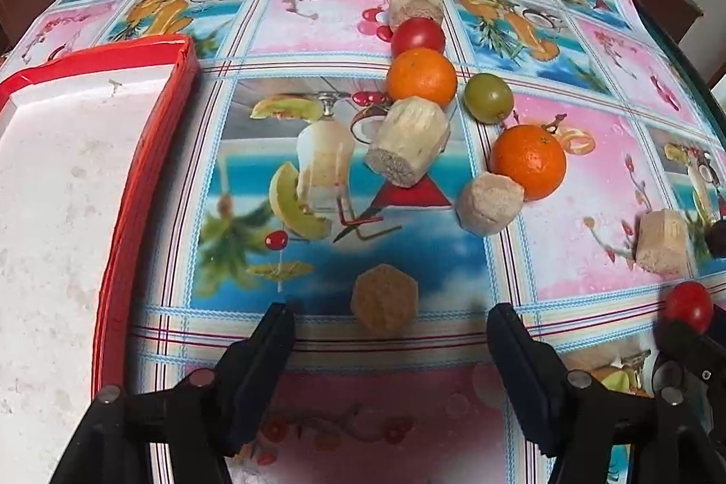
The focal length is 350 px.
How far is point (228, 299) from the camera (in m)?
0.119
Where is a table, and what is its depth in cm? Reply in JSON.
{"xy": [609, 269], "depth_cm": 14.8}
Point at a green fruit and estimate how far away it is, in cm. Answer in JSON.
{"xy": [488, 97], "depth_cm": 15.8}
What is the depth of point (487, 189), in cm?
13.0
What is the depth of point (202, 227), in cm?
13.0
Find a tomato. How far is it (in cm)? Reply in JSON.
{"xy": [418, 36], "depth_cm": 16.4}
